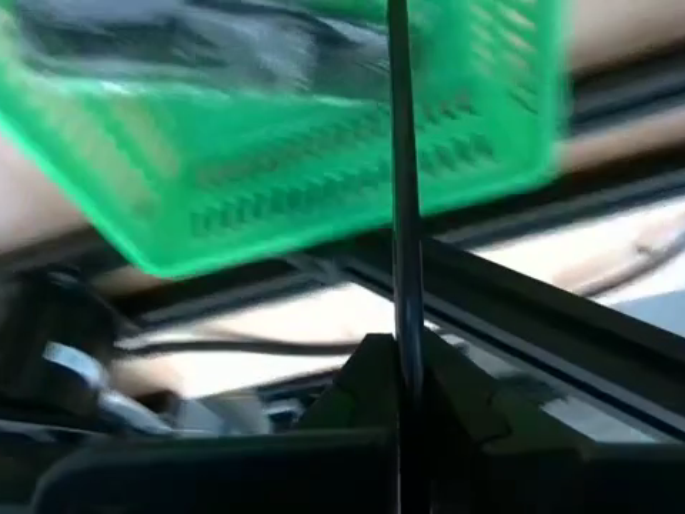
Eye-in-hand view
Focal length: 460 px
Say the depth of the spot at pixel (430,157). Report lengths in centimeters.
I'd say 18.2 cm.
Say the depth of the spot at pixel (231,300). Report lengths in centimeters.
I'd say 27.9 cm.
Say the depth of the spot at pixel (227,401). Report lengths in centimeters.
I'd say 43.7 cm.
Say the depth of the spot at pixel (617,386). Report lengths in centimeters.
I'd say 12.0 cm.
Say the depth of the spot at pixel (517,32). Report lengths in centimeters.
I'd say 14.0 cm.
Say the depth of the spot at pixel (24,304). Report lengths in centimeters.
I'd say 20.5 cm.
